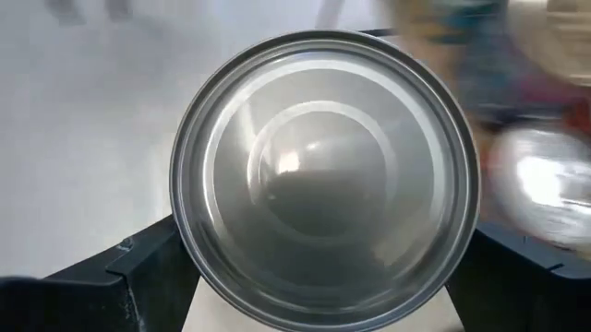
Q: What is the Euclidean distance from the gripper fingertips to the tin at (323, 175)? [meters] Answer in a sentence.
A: The separation between the fingertips and the tin at (323, 175) measures 0.03m.
